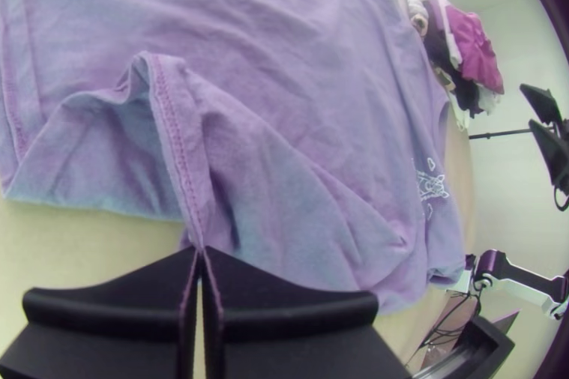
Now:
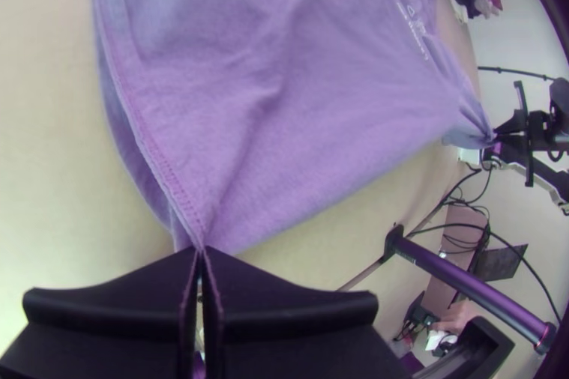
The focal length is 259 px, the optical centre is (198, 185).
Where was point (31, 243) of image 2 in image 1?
out of view
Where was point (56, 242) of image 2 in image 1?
out of view
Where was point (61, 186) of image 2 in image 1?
out of view
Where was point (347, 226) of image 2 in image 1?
out of view
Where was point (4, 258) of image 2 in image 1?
out of view
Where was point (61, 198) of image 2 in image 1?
out of view
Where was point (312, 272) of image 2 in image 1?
out of view
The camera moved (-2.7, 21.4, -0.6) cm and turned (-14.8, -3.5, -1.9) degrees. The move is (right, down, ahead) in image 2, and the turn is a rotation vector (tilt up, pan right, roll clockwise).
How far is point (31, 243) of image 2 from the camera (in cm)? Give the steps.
Same point in image 1: out of view, so can't triangulate
Estimated depth ≈ 19.0 cm
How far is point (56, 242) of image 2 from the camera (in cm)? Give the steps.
Same point in image 1: out of view, so can't triangulate
Estimated depth ≈ 19.6 cm
